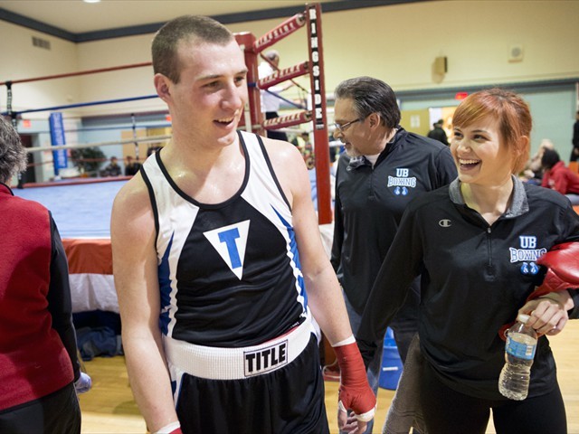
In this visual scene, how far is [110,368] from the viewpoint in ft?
9.91

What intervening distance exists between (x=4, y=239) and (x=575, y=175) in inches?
256

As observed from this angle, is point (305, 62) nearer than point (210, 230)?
No

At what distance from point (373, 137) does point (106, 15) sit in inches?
438

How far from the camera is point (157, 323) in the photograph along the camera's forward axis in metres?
1.05

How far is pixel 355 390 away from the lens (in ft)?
4.00

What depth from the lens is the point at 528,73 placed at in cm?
990

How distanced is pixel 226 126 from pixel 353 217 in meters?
0.98

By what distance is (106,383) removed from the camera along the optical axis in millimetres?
2809

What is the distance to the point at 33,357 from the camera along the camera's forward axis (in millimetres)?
1229

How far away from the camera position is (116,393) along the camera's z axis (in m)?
2.69

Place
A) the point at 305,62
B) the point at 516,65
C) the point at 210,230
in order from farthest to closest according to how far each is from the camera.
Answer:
the point at 516,65 > the point at 305,62 > the point at 210,230

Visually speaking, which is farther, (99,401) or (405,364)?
(99,401)

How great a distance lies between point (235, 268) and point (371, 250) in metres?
0.93

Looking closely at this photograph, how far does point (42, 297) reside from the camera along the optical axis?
1257mm

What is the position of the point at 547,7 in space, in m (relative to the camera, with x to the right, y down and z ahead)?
(5.38, -4.36, 9.69)

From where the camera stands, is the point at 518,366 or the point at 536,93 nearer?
the point at 518,366

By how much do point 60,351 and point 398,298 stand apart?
3.29ft

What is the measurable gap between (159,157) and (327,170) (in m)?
1.59

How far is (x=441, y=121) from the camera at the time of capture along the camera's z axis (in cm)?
807

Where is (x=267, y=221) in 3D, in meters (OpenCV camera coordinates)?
(-0.05, 0.01, 1.05)

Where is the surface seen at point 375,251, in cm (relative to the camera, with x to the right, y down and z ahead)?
(34, 14, 184)

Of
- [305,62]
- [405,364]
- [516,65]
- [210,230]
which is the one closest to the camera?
[210,230]
